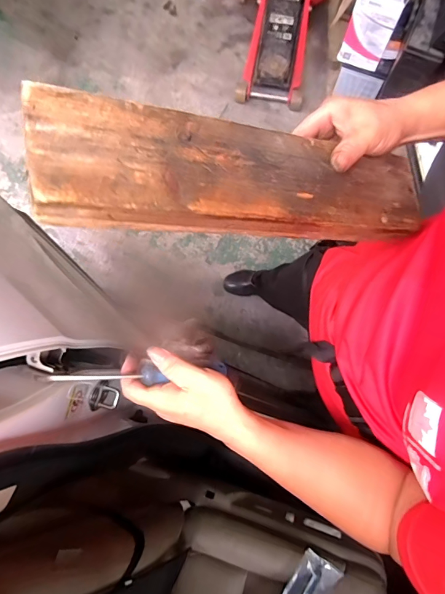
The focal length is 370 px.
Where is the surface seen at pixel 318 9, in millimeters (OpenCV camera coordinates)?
(450, -1345, 1751)

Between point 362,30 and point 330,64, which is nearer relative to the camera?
point 362,30

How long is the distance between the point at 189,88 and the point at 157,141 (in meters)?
1.536

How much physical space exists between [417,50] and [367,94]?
272mm

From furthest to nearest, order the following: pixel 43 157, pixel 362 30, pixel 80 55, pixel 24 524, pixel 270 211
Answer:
pixel 80 55
pixel 362 30
pixel 24 524
pixel 270 211
pixel 43 157

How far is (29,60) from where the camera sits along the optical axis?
158.5 cm

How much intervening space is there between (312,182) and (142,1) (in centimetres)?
194.3

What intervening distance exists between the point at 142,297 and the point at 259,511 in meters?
0.952

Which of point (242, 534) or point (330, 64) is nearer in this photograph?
point (242, 534)

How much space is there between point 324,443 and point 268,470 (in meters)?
0.068

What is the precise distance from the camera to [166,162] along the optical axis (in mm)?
295

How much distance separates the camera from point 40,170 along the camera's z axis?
25.4cm

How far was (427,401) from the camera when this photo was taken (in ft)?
0.964

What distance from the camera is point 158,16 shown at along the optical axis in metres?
1.731

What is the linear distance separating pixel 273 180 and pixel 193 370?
20.2cm

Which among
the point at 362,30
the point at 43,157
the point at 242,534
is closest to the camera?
the point at 43,157

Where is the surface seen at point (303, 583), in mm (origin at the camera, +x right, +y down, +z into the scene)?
(149, 524, 685)

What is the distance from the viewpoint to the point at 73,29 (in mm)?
1725

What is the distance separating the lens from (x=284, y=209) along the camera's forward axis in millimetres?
337

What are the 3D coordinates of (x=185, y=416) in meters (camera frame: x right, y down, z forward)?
(-0.037, 0.120, 0.375)

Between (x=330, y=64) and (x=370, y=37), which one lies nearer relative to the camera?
(x=370, y=37)

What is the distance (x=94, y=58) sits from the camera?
1.663m

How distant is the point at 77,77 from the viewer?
1630 mm
